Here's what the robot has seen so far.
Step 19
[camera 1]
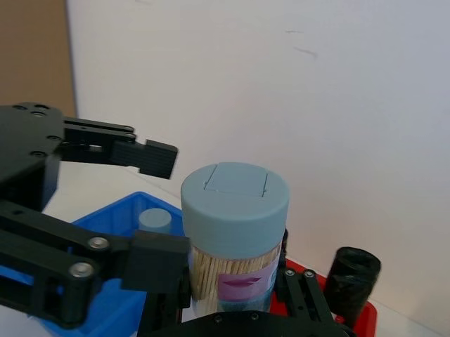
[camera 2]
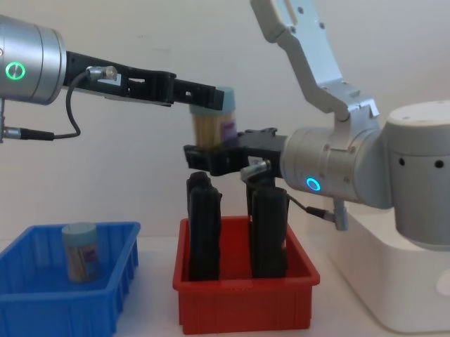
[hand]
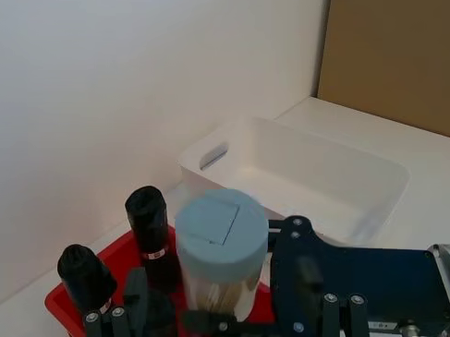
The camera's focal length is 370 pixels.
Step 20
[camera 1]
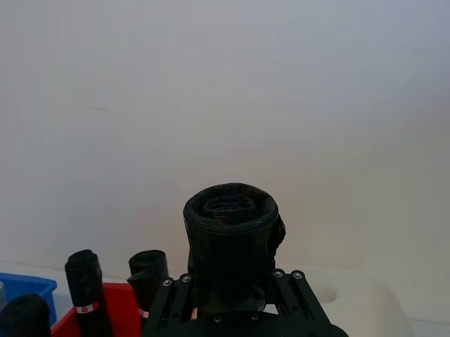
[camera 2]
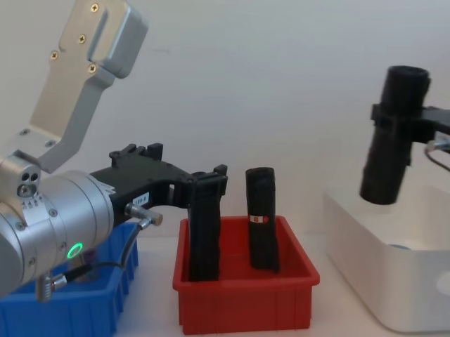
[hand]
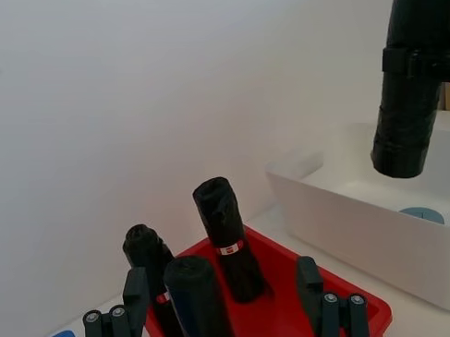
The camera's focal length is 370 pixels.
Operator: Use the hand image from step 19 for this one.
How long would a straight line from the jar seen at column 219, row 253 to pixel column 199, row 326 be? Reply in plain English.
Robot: Straight line: 6.0 cm.
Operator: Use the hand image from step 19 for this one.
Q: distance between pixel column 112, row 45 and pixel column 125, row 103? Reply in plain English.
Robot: My estimate is 8.6 cm.
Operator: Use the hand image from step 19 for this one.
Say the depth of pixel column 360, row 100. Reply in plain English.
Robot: Maybe 91.2 cm.
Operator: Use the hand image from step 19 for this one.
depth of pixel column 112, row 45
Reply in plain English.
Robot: Close to 46.9 cm.
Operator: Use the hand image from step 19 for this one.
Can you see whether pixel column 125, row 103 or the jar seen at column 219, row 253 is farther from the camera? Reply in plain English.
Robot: Pixel column 125, row 103 sits farther back.
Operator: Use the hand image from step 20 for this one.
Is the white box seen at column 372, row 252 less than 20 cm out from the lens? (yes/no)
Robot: No
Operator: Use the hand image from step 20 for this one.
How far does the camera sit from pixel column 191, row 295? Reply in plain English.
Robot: Looks like 27.4 cm.
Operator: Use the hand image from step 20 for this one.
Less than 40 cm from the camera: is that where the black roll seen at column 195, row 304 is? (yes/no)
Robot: Yes
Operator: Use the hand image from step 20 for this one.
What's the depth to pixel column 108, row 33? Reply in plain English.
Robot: Looks like 45.8 cm.
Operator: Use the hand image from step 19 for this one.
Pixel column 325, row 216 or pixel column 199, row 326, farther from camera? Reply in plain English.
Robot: Pixel column 325, row 216 sits farther back.
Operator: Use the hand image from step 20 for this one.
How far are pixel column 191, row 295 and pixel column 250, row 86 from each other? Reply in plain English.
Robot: ~39.3 cm
